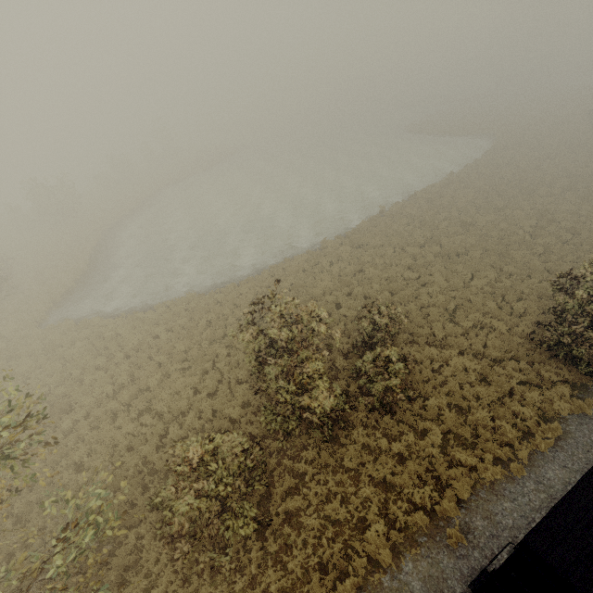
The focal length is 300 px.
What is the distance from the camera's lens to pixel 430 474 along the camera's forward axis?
934cm

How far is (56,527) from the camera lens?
397 inches

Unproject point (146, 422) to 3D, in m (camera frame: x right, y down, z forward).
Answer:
(-6.48, 5.44, 12.84)

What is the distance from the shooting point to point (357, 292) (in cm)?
1756

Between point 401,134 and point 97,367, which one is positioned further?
point 401,134

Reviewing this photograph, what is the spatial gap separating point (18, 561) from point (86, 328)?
1448cm

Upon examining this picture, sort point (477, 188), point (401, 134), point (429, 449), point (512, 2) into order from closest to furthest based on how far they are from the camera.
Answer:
point (429, 449), point (477, 188), point (401, 134), point (512, 2)

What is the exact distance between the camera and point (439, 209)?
23922 mm

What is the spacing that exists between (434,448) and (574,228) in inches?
712

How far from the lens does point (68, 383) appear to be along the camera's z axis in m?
15.2

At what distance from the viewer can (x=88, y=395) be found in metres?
14.4

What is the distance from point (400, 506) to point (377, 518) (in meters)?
0.94

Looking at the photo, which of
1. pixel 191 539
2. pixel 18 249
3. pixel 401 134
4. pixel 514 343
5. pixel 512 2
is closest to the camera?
pixel 191 539

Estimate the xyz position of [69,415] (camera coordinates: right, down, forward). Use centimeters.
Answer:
(-1054, 554, 1379)

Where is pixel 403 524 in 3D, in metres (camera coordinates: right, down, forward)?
(3.05, 6.52, 8.46)

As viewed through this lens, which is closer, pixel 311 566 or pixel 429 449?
pixel 311 566

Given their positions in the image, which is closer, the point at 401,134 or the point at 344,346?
the point at 344,346

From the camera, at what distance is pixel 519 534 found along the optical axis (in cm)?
785

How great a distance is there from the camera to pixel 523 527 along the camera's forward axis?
313 inches

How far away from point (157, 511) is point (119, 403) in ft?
18.4

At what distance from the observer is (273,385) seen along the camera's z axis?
10.0 metres
